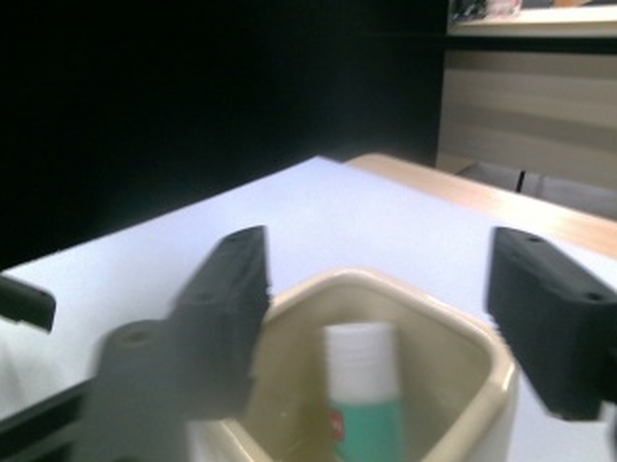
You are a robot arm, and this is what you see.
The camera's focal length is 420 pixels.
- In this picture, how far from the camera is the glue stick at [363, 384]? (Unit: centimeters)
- Approximately 13.6 centimeters
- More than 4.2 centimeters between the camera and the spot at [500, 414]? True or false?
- True
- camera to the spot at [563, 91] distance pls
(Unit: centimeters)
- Approximately 126.5 centimeters
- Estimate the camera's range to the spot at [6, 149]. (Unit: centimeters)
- Approximately 66.1 centimeters
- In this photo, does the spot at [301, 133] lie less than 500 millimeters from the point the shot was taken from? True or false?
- False
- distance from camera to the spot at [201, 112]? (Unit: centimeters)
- Approximately 81.7 centimeters
